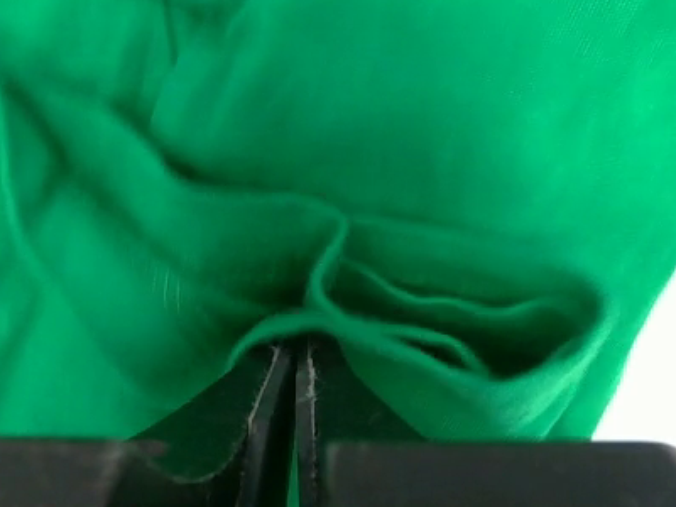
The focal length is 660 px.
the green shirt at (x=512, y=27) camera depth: 13.9cm
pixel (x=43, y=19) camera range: 14.3cm
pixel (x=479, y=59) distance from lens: 14.0cm
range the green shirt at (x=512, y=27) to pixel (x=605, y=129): 3.0cm
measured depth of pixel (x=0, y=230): 15.4cm
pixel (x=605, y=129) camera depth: 14.4cm
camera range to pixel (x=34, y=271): 15.4cm
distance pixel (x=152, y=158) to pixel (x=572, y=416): 11.5cm
